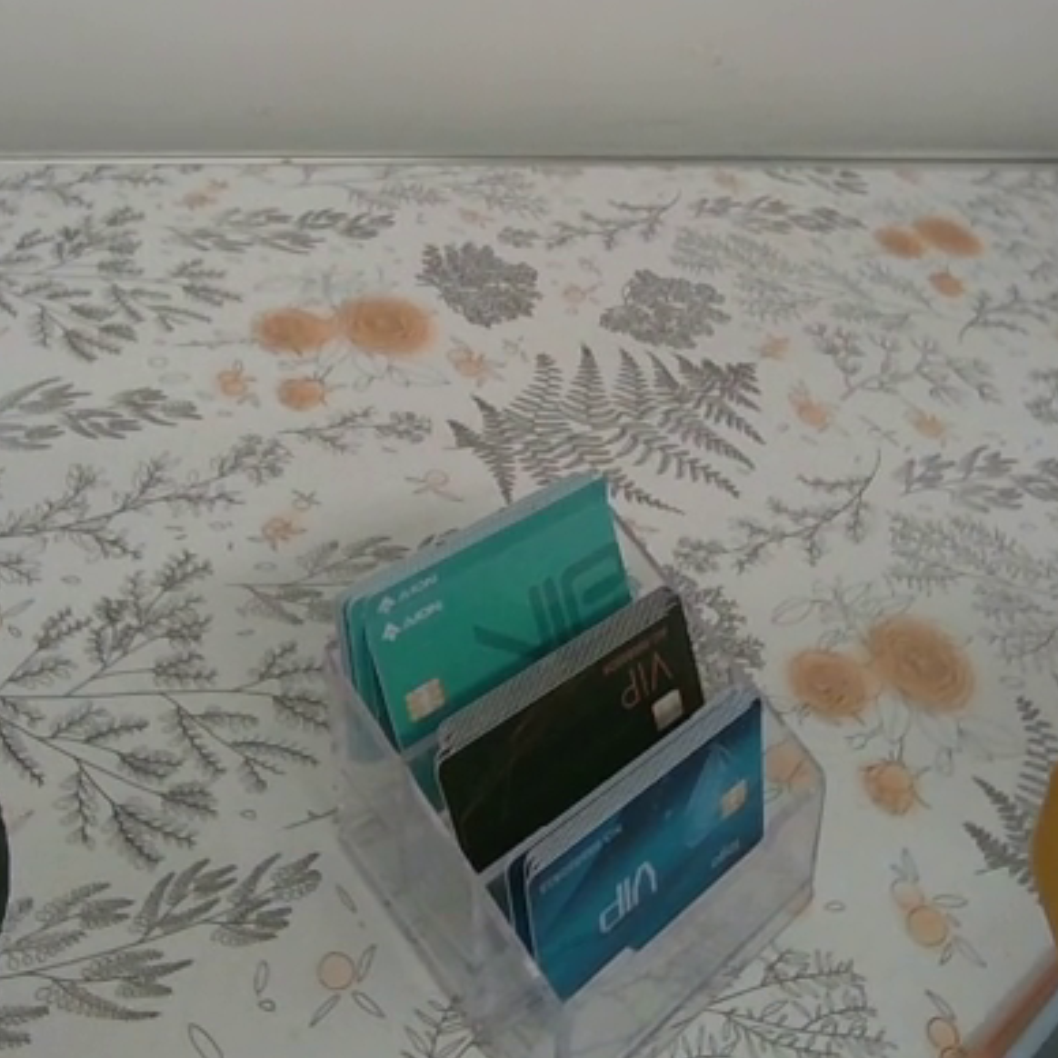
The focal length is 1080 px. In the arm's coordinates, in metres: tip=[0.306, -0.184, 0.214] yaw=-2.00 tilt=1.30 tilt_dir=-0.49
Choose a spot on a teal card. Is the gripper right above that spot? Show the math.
Teal card: pixel (492, 617)
Where the gripper would land: below the picture
Gap right in the picture ≈ 0.023 m
Gap up in the picture ≈ 0.134 m
Picture right, in the arm's axes = (cos(yaw), sin(yaw)) = (cos(-2.00), sin(-2.00)) = (-0.416, -0.909)
Picture up, in the arm's axes = (-sin(yaw), cos(yaw)) = (0.909, -0.416)
Move = gap right × picture right + gap up × picture up = 0.023 × (-0.416, -0.909) + 0.134 × (0.909, -0.416) = (0.112, -0.077) m
Goal = tip + move = (0.306, -0.184) + (0.112, -0.077) = (0.418, -0.261) m
Distance to move = √(0.112² + (-0.077)²) = 0.136 m
Lined up (within 0.02 m)? 0.136 ≥ 0.02, so no
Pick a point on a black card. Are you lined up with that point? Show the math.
Black card: pixel (573, 723)
Where the gripper would land: below the picture
Gap right in the picture ≈ 0.047 m
Gap up in the picture ≈ 0.111 m
Picture right, in the arm's axes = (cos(yaw), sin(yaw)) = (cos(-2.00), sin(-2.00)) = (-0.416, -0.909)
Picture up, in the arm's axes = (-sin(yaw), cos(yaw)) = (0.909, -0.416)
Move = gap right × picture right + gap up × picture up = 0.047 × (-0.416, -0.909) + 0.111 × (0.909, -0.416) = (0.081, -0.089) m
Goal = tip + move = (0.306, -0.184) + (0.081, -0.089) = (0.387, -0.273) m
Distance to move = √(0.081² + (-0.089)²) = 0.120 m
Lined up (within 0.02 m)? 0.120 ≥ 0.02, so no
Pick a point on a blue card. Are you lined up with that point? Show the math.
Blue card: pixel (655, 852)
Where the gripper would land: below the picture
Gap right in the picture ≈ 0.073 m
Gap up in the picture ≈ 0.087 m
Picture right, in the arm's axes = (cos(yaw), sin(yaw)) = (cos(-2.00), sin(-2.00)) = (-0.416, -0.909)
Picture up, in the arm's axes = (-sin(yaw), cos(yaw)) = (0.909, -0.416)
Move = gap right × picture right + gap up × picture up = 0.073 × (-0.416, -0.909) + 0.087 × (0.909, -0.416) = (0.049, -0.103) m
Goal = tip + move = (0.306, -0.184) + (0.049, -0.103) = (0.355, -0.287) m
Distance to move = √(0.049² + (-0.103)²) = 0.114 m
Lined up (within 0.02 m)? 0.114 ≥ 0.02, so no
